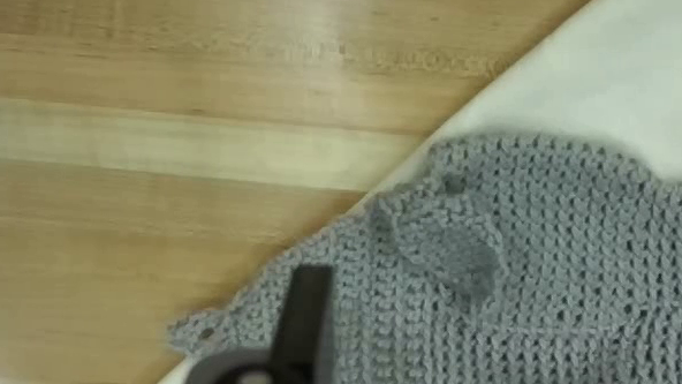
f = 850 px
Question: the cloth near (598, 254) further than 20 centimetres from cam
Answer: yes

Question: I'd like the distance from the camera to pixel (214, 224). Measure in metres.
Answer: 0.369 metres.

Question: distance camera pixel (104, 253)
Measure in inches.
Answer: About 14.9 inches from the camera.

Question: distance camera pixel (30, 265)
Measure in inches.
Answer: I'd say 15.1 inches.

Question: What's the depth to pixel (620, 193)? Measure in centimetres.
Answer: It's about 33.6 centimetres away.

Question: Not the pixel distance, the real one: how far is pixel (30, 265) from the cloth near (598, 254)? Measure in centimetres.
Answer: Estimated: 24.5 centimetres.

